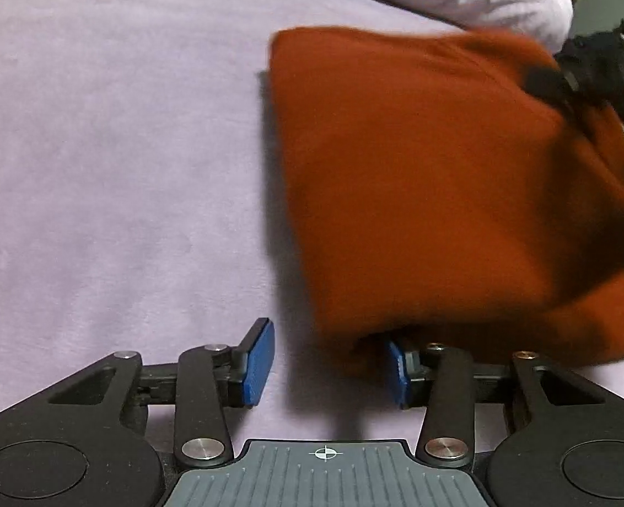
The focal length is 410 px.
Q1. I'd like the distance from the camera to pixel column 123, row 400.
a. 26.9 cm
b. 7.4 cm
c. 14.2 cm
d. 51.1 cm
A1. b. 7.4 cm

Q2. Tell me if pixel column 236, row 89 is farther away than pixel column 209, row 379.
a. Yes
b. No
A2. a. Yes

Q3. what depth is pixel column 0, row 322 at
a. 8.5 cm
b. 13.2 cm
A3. b. 13.2 cm

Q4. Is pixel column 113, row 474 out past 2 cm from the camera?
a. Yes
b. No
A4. a. Yes

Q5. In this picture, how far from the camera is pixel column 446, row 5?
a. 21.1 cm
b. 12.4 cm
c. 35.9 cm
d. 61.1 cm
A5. d. 61.1 cm

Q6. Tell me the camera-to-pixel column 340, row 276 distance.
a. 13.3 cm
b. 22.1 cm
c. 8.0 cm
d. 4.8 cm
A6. a. 13.3 cm

